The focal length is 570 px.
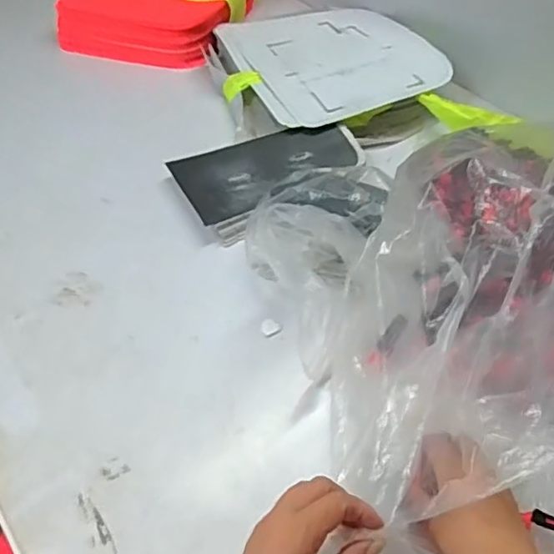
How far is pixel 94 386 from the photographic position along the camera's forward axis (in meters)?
0.579

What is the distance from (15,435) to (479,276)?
0.461 metres

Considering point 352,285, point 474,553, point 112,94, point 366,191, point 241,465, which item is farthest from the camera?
point 112,94

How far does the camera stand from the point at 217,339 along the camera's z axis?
615mm

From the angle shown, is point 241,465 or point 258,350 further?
point 258,350

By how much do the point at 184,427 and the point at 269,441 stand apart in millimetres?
83

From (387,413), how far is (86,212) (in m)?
0.470

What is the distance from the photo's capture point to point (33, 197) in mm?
750

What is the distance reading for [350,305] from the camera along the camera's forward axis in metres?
0.584

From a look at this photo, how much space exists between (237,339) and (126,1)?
68.5cm

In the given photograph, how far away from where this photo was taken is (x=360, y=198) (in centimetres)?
69.3

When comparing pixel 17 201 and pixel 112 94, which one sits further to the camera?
pixel 112 94

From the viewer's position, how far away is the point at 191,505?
19.87 inches

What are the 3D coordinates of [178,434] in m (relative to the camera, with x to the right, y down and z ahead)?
(-0.093, 0.150, 0.544)

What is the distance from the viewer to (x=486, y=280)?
51.8 centimetres

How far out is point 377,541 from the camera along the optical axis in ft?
1.333

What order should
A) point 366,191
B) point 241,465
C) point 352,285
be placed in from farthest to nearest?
point 366,191, point 352,285, point 241,465

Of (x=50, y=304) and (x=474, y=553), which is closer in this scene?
(x=474, y=553)

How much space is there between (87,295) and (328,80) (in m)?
0.485

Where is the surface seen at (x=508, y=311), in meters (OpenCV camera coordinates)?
(0.201, 0.030, 0.496)

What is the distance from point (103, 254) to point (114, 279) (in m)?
0.041

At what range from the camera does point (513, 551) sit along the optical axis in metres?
0.392

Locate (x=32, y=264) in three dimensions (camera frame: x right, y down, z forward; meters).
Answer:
(-0.290, -0.014, 0.677)
